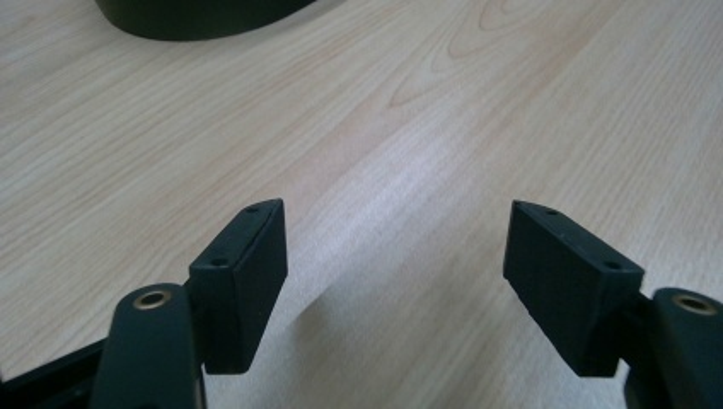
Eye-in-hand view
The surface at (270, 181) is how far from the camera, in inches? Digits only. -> 5.7
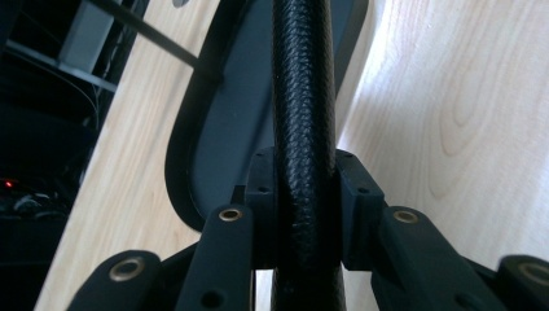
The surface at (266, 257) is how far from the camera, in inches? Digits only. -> 3.2
